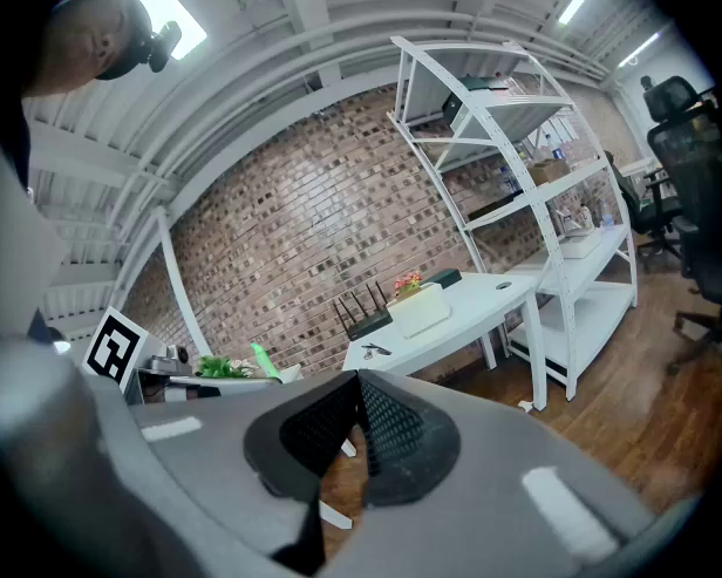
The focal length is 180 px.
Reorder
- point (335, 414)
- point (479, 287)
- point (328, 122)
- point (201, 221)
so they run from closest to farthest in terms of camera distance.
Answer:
point (335, 414), point (479, 287), point (328, 122), point (201, 221)

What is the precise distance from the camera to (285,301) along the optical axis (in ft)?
3.826

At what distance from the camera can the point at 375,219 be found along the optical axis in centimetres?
106.4

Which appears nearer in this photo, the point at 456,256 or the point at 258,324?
the point at 456,256

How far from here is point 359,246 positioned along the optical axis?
1.091 metres

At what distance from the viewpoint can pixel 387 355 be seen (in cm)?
59.3

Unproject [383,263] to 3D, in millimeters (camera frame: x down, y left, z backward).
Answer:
(-161, -142, -1091)

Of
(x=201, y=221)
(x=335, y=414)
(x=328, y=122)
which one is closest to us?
(x=335, y=414)

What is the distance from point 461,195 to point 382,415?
1320 mm

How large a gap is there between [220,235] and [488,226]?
1.963 metres

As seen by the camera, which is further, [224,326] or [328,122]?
[224,326]

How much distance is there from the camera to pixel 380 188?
1.037 m

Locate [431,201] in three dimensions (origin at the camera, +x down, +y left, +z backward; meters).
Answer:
(-0.563, -0.454, -1.023)

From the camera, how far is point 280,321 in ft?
3.889

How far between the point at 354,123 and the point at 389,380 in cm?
152.1

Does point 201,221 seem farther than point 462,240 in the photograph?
Yes

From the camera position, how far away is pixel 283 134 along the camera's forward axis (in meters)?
1.027

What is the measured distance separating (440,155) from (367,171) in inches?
20.54

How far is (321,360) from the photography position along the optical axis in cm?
119.4

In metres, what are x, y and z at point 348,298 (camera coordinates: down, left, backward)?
(0.060, 0.079, -1.132)

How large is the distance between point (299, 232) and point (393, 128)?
99.0 cm

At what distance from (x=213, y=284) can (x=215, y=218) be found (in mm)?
535

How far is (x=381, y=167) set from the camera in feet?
3.344
